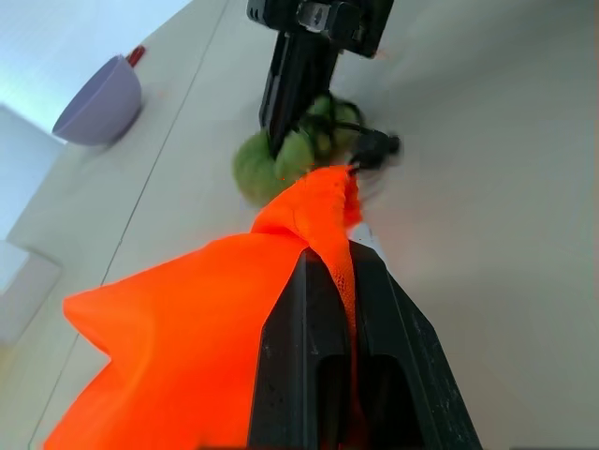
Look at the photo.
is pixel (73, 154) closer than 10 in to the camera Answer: no
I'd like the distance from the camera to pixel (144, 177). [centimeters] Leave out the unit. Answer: 36.1
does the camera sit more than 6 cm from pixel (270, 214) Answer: yes
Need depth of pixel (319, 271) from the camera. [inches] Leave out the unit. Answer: 3.0
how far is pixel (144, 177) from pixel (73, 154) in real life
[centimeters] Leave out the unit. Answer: 33.9
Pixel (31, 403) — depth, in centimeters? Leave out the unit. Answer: 26.0
